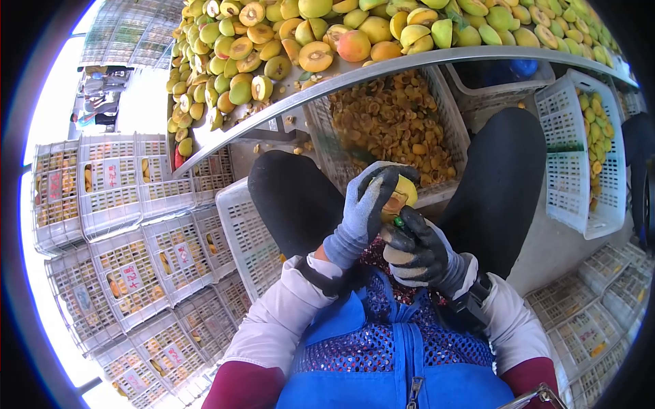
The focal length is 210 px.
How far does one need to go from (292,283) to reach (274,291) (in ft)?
0.112

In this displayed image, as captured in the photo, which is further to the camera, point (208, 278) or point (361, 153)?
point (208, 278)

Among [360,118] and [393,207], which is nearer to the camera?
[393,207]

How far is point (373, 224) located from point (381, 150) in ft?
1.527

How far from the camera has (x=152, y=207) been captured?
1.806ft

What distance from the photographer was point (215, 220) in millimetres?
888

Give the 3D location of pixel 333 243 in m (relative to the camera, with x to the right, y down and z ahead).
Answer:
(-0.012, 0.049, 0.288)

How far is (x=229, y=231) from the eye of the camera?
709mm

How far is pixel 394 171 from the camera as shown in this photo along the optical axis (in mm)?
230

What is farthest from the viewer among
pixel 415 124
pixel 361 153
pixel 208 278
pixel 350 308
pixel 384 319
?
pixel 208 278

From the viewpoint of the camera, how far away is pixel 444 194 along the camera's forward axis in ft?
1.416

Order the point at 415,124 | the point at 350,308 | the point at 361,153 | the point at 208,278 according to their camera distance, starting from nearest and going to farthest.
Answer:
1. the point at 350,308
2. the point at 415,124
3. the point at 361,153
4. the point at 208,278

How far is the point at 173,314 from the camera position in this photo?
57.3 centimetres

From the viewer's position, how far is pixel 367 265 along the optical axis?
1.044ft

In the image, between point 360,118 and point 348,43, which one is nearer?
point 348,43

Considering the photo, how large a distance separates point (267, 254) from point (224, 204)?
29.3 centimetres

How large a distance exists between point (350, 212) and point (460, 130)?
1.097 feet

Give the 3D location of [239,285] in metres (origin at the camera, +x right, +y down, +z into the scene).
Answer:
(-0.540, 0.407, 0.951)

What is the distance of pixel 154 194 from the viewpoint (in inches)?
22.17

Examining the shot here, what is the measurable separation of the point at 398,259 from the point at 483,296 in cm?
15.6

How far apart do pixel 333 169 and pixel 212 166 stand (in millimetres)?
686

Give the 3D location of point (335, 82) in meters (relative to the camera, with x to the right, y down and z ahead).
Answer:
(-0.011, -0.203, 0.297)

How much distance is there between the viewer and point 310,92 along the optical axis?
1.026 feet
